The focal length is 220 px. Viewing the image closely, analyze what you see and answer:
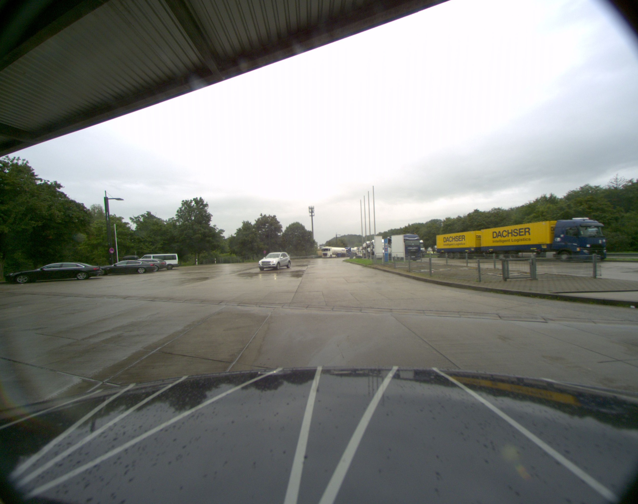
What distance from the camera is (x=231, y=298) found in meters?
8.52

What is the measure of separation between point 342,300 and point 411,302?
2199 mm

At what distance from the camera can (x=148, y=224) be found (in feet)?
126

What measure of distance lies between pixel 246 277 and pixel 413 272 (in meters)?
11.4

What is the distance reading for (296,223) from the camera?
66.8 m

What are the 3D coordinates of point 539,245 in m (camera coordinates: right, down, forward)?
(22.12, -0.87, 22.55)

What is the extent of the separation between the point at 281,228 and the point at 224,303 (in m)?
53.5

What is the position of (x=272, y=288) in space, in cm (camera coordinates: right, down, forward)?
(-230, 162, 1085)

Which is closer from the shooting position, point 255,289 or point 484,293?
point 484,293

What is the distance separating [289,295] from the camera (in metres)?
8.60

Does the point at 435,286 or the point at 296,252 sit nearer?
the point at 435,286

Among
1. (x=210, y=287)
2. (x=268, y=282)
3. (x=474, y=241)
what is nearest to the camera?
(x=210, y=287)

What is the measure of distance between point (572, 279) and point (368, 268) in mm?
13689

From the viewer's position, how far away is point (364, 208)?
112 ft

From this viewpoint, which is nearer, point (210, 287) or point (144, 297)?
point (144, 297)

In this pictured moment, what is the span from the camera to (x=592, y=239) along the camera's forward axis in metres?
19.2

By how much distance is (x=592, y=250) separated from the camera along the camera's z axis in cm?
1944

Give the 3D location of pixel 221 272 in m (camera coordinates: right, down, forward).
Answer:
(-9.59, 1.74, 21.69)

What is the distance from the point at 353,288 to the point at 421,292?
9.18 ft

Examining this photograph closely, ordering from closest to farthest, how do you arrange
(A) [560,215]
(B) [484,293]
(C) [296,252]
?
(B) [484,293]
(A) [560,215]
(C) [296,252]

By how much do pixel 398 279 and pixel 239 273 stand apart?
43.7 ft

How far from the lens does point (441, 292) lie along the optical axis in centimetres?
877

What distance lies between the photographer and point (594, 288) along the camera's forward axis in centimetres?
748
